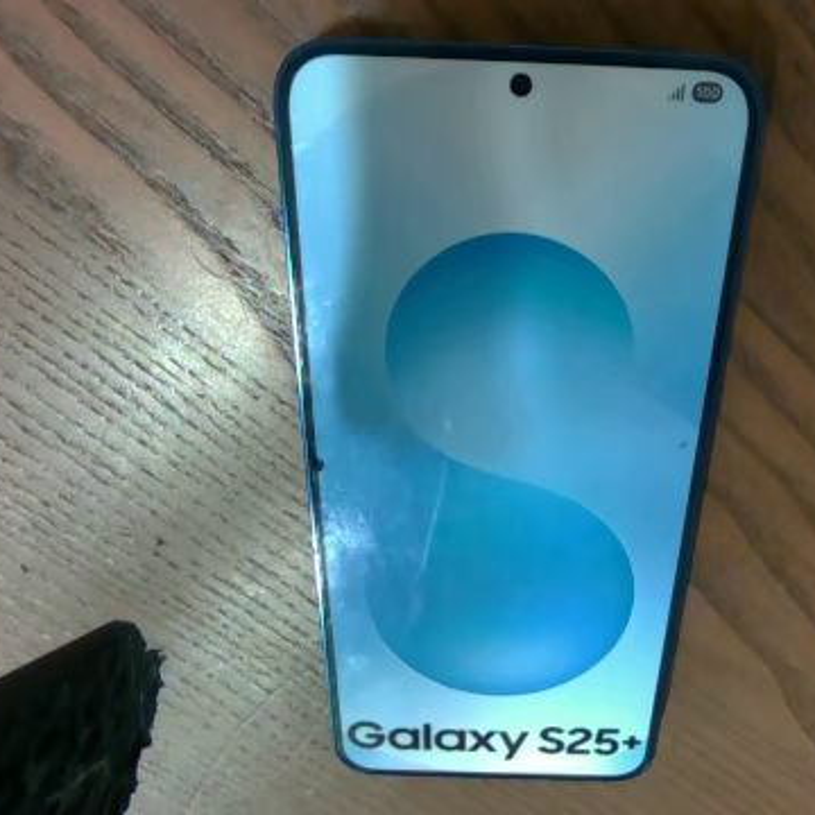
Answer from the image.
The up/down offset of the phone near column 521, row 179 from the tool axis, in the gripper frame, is 2 inches up.
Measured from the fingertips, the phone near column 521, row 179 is 3 inches away.
